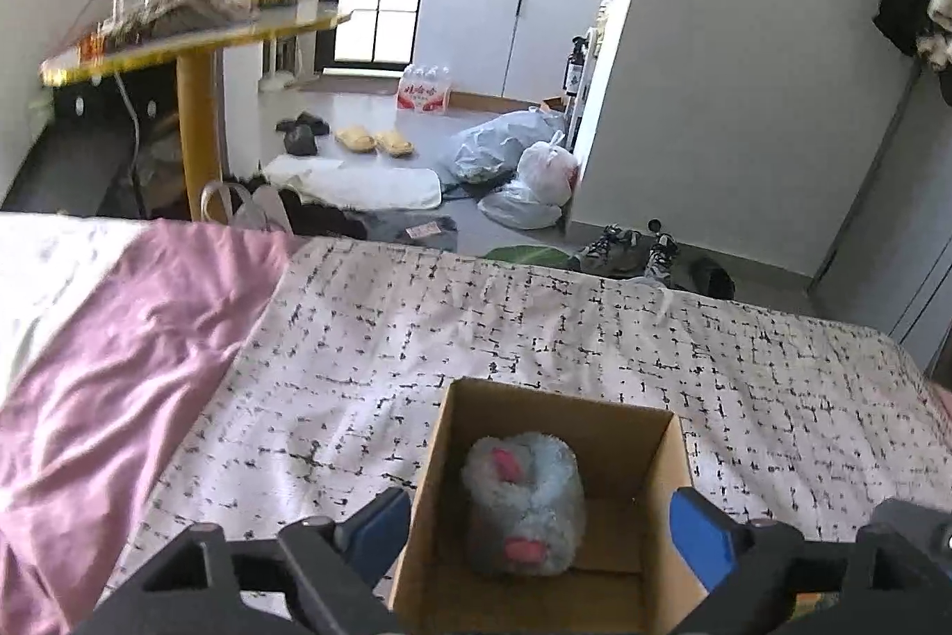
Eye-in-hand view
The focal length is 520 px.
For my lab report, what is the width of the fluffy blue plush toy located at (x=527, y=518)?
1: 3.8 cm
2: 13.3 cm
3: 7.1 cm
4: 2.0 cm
3

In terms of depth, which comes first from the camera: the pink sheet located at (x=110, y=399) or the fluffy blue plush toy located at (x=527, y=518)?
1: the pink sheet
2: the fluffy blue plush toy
2

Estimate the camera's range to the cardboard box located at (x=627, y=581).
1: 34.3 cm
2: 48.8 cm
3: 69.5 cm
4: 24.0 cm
1

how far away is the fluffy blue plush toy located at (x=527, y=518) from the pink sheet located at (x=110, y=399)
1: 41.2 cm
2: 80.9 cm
1

